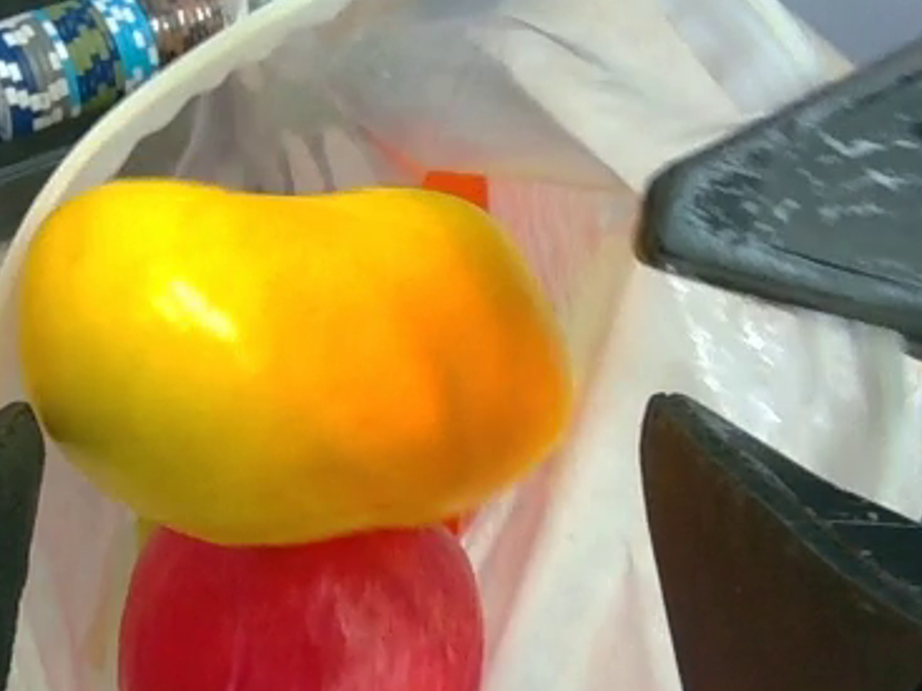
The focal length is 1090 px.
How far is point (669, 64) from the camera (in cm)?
15.6
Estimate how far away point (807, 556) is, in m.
0.10
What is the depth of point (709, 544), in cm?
12.1
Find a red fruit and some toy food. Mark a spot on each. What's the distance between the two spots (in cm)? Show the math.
Red fruit: at (297, 647), depth ~ 16.8 cm
Toy food: at (297, 355), depth ~ 14.8 cm
Difference in the image plane ~ 4.6 cm
Depth difference = 16.8 - 14.8 = 2.0 cm
Distance = sqrt(difference in the image plane**2 + depth difference**2) = sqrt(4.6**2 + 2.0**2) = 5.0 cm
